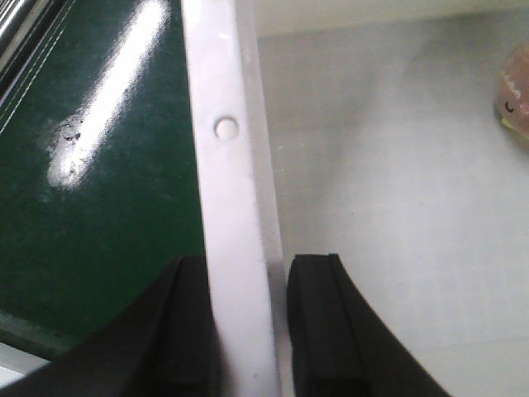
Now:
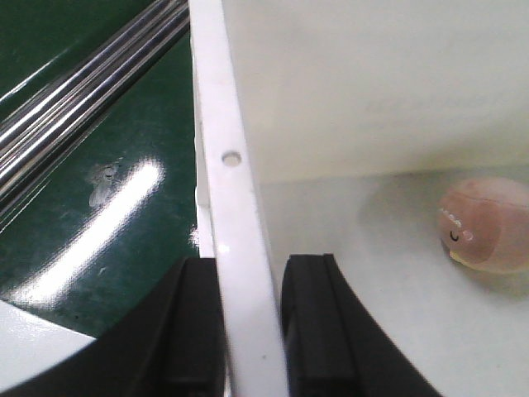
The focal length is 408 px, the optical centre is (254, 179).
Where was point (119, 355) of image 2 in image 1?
on the gripper
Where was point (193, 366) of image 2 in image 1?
on the gripper
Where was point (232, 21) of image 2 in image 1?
out of view
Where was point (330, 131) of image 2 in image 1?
out of view
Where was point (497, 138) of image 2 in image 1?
out of view
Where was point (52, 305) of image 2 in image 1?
[79, 183]
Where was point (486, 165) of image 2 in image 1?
out of view
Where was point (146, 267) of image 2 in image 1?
[169, 143]
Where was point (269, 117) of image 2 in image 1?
out of view
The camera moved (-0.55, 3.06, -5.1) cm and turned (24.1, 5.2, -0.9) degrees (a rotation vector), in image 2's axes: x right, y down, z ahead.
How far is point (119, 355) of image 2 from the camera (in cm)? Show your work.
Match in image 1: it moves with the camera, so can't triangulate
Depth ≈ 6.9 cm
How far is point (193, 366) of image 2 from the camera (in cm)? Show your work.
Match in image 1: it moves with the camera, so can't triangulate
Depth ≈ 7.3 cm
